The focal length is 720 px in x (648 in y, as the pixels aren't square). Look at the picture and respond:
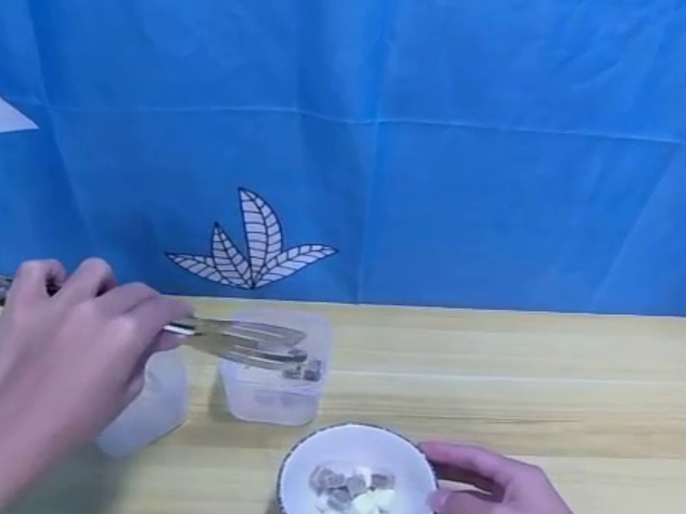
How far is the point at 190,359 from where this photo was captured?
0.642 meters

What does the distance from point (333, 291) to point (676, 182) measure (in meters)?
0.320

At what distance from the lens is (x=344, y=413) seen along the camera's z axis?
2.006ft

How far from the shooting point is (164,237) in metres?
0.652

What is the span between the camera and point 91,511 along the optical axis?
0.524m

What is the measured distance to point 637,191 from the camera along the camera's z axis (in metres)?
0.623

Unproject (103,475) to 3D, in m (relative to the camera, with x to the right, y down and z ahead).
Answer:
(-0.188, 0.190, 0.553)

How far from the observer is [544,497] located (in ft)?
1.474

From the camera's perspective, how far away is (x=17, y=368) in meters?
0.383

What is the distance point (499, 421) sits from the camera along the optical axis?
0.618 m

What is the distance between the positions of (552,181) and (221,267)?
30.7 centimetres

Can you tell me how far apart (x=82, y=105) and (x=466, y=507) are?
423mm

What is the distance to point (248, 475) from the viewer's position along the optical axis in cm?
56.2

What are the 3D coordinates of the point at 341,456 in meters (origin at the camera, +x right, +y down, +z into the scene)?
(-0.001, 0.173, 0.551)

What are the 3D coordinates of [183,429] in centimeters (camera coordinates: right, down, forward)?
(-13.2, 15.9, 58.8)

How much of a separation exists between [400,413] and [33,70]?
409 millimetres
